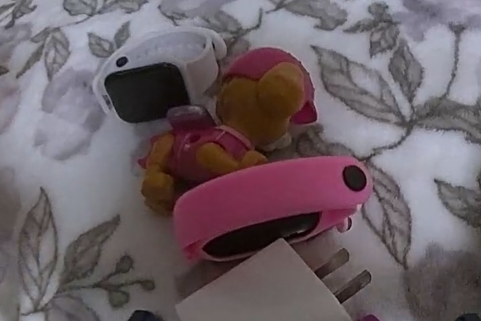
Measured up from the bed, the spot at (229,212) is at 43 mm.
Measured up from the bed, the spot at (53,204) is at 0 mm.
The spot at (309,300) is 33 mm above the bed.
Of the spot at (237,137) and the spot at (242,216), the spot at (237,137) is lower.
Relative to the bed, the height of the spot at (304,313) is 33 mm.
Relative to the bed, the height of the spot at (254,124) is 23 mm.
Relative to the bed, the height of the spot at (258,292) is 28 mm.
